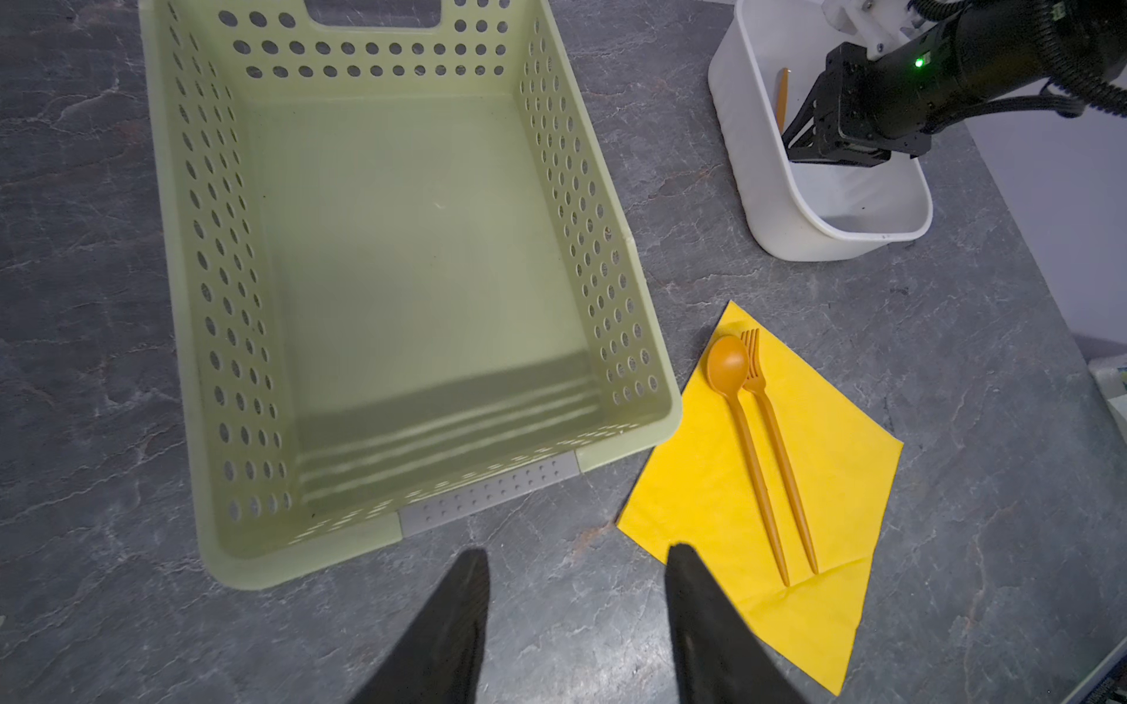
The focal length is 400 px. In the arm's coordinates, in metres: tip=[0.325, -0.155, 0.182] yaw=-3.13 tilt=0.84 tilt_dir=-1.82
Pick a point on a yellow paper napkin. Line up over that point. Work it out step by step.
Yellow paper napkin: at (690, 502)
Where the gripper would land: (491, 525)
Error right in the picture ≈ 0.141 m
Error up in the picture ≈ 0.011 m
Picture right, in the arm's axes = (cos(yaw), sin(yaw)) = (cos(-3.13), sin(-3.13)) = (-1.000, -0.012)
Picture up, in the arm's axes = (-sin(yaw), cos(yaw)) = (0.012, -1.000)
Move = error right × picture right + error up × picture up = 0.141 × (-1.000, -0.012) + 0.011 × (0.012, -1.000) = (-0.141, -0.013) m
New position = tip + move = (0.325, -0.155) + (-0.141, -0.013) = (0.184, -0.168) m
Length of the move = √((-0.141)² + (-0.013)²) = 0.142 m
Already lined up (within 0.02 m)? 0.142 ≥ 0.02, so no
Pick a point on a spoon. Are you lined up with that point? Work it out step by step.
Spoon: at (725, 365)
Where the gripper would land: (491, 525)
Error right in the picture ≈ 0.172 m
Error up in the picture ≈ 0.105 m
Picture right, in the arm's axes = (cos(yaw), sin(yaw)) = (cos(-3.13), sin(-3.13)) = (-1.000, -0.012)
Picture up, in the arm's axes = (-sin(yaw), cos(yaw)) = (0.012, -1.000)
Move = error right × picture right + error up × picture up = 0.172 × (-1.000, -0.012) + 0.105 × (0.012, -1.000) = (-0.171, -0.107) m
New position = tip + move = (0.325, -0.155) + (-0.171, -0.107) = (0.154, -0.262) m
Length of the move = √((-0.171)² + (-0.107)²) = 0.202 m
Lined up (within 0.02 m)? 0.202 ≥ 0.02, so no
